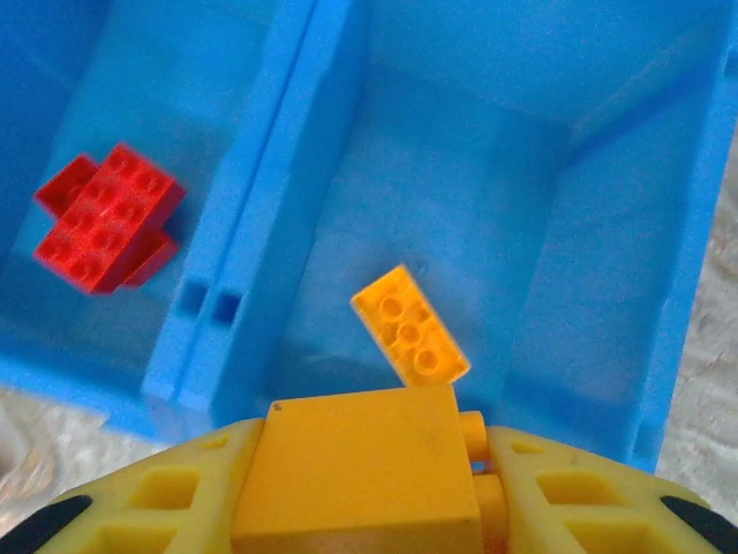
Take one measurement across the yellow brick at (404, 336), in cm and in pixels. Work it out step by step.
Real size ≈ 3.3 cm
Edge pixels: (383, 352), (437, 315)
Apparent size = √((437 − 383)² + (352 − 315)²) = 65 px
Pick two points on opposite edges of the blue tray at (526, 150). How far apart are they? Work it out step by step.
Real size ≈ 15.6 cm
Edge pixels: (246, 200), (707, 236)
Apparent size = √((707 − 246)² + (236 − 200)²) = 462 px
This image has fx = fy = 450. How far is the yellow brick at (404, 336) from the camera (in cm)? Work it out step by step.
Depth = focal length × real size ÷ apparent size = 450 × 3.3 ÷ 65 = 22.8 cm
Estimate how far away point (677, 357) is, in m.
0.149
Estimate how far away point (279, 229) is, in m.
0.154
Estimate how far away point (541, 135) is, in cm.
26.6
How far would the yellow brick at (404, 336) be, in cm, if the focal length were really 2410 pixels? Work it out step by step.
Depth = focal length × real size ÷ apparent size = 2410 × 3.3 ÷ 65 = 122.4 cm
